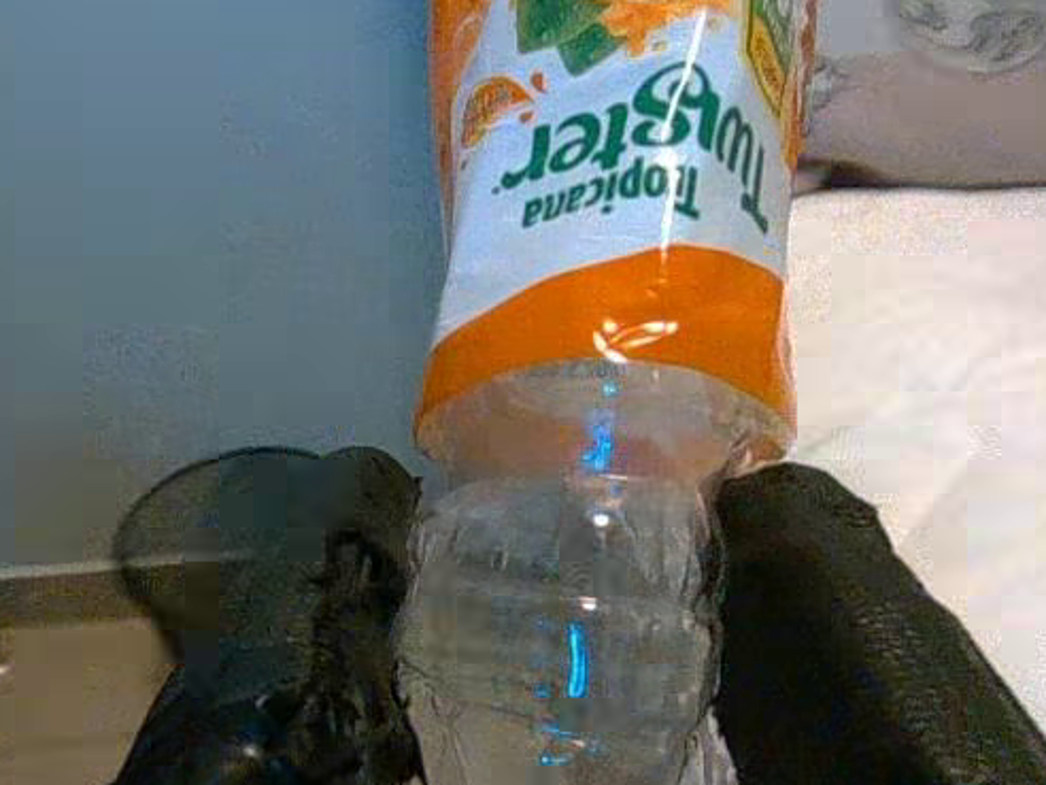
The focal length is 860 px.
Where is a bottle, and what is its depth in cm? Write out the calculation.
Pixel: (621, 54)
Edges: (417, 417), (791, 431)
Size in pixels = √((791 − 417)² + (431 − 417)²) = 374 px
Real size ≈ 4.0 cm
Depth = focal length × real size ÷ size in pixels = 860 × 4.0 ÷ 374 = 9.2 cm
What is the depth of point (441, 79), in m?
0.110
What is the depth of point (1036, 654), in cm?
28.0
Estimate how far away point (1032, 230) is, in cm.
49.7
